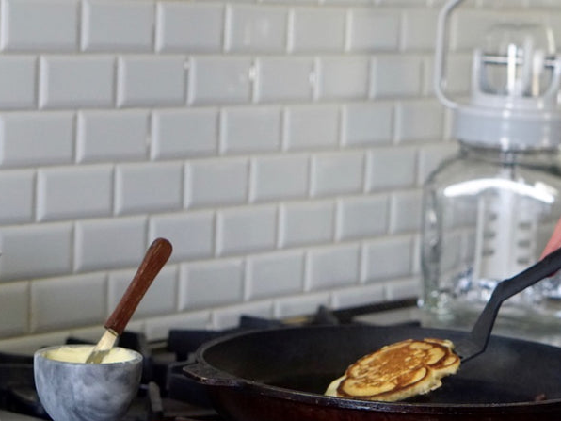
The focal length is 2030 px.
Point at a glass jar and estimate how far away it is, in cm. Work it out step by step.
Pixel: (497, 233)
Edges: (470, 321), (512, 150)
Size in the image = sqrt((512 - 470)^2 + (321 - 150)^2) = 176 px
True size ≈ 17.9 cm
Depth = focal length * true size / size in the image = 2030 * 17.9 / 176 = 206.5 cm
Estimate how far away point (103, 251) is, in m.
1.77
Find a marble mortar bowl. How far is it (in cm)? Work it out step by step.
Pixel: (86, 391)
Edges: (35, 387), (136, 393)
Size in the image = sqrt((136 - 35)^2 + (393 - 387)^2) = 101 px
True size ≈ 7.0 cm
Depth = focal length * true size / size in the image = 2030 * 7.0 / 101 = 140.7 cm
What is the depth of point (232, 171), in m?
1.89
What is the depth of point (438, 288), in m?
2.04
